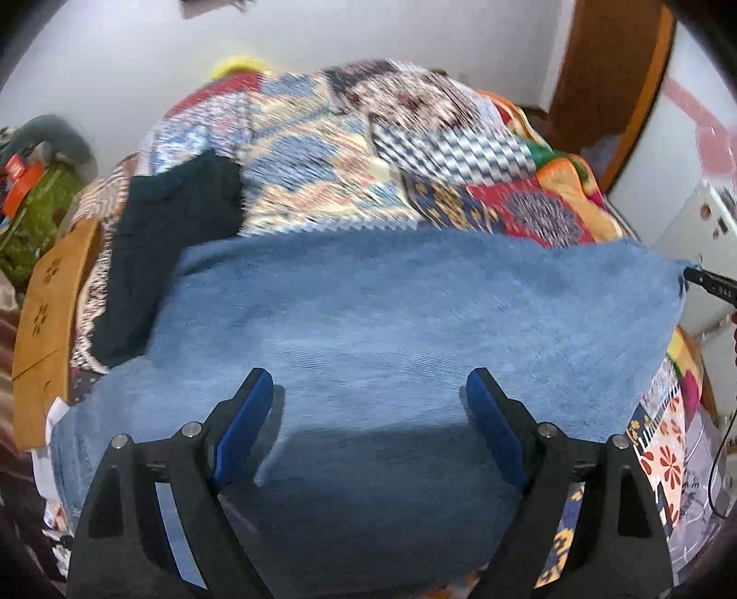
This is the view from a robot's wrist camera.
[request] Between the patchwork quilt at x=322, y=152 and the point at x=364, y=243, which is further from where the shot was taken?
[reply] The patchwork quilt at x=322, y=152, by depth.
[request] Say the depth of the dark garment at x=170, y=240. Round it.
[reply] The camera is 24 centimeters from the dark garment at x=170, y=240.
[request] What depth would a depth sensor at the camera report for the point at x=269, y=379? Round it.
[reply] 11 centimeters.
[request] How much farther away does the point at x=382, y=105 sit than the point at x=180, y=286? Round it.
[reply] The point at x=382, y=105 is farther by 23 centimeters.
